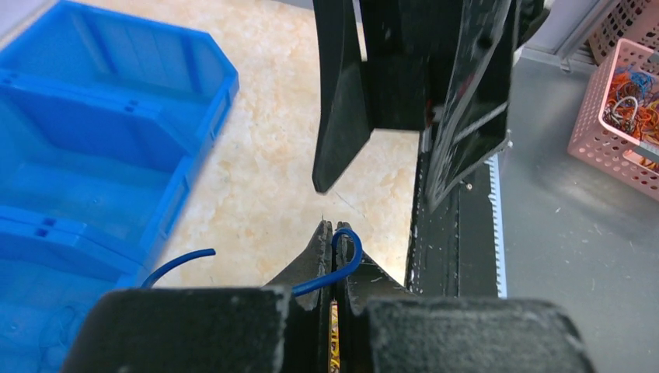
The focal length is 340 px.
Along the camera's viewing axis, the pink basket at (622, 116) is 55.7 cm out.
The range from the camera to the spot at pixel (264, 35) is 64.1 cm.
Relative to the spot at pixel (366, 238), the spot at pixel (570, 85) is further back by 24.5 cm.
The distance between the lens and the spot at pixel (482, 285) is 43.5 cm.
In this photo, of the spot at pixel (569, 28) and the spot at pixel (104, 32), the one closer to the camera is the spot at pixel (104, 32).
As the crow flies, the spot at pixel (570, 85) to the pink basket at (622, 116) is 17.0 cm.
